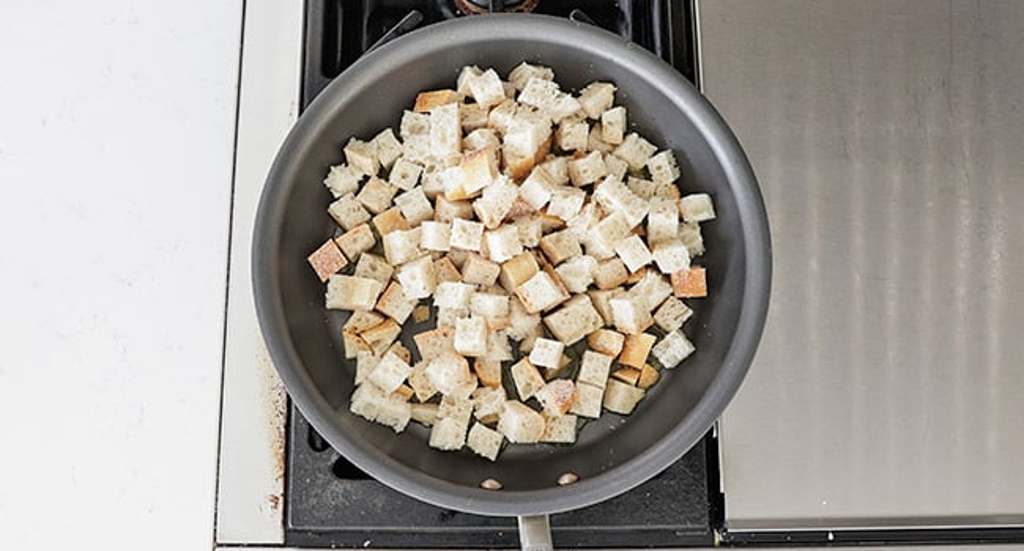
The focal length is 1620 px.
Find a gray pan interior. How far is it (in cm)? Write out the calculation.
Location: (602, 440)
Endpoints: (262, 208), (763, 321)
Span in pixels = sqrt((763 - 262)^2 + (321 - 208)^2) = 514 px
Actual span ≈ 31.1 cm
Distance from the camera = focal length * actual span / span in pixels = 1620 * 31.1 / 514 = 98.0 cm
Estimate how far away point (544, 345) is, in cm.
97.2
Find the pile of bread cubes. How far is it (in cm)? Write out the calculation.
Location: (511, 262)
Endpoints: (350, 406), (649, 142)
Span in pixels = sqrt((649 - 350)^2 + (406 - 142)^2) = 399 px
Actual span ≈ 24.5 cm
Distance from the camera = focal length * actual span / span in pixels = 1620 * 24.5 / 399 = 99.5 cm
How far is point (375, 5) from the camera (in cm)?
108.4
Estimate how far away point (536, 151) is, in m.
1.002
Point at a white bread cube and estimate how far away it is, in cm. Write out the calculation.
Location: (574, 320)
Endpoints: (549, 329), (596, 310)
Span in pixels = sqrt((596 - 549)^2 + (329 - 310)^2) = 51 px
Actual span ≈ 3.1 cm
Distance from the camera = focal length * actual span / span in pixels = 1620 * 3.1 / 51 = 98.5 cm
